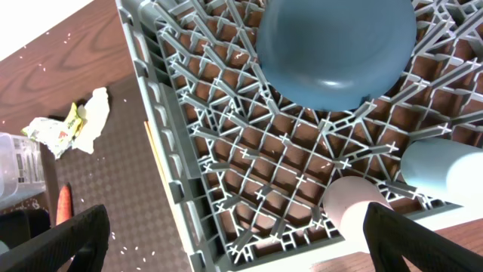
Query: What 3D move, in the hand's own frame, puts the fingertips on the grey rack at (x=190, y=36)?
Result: Left 9.0 centimetres, up 4.9 centimetres, forward 40.0 centimetres
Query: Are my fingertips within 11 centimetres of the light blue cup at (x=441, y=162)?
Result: Nope
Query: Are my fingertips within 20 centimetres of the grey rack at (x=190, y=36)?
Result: Nope
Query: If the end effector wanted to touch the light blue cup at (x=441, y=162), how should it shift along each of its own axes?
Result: Right 20.7 centimetres, down 5.9 centimetres, forward 14.4 centimetres
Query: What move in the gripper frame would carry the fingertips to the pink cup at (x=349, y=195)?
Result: Right 12.6 centimetres, down 10.9 centimetres, forward 15.5 centimetres
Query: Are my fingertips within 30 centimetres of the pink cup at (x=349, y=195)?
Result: Yep
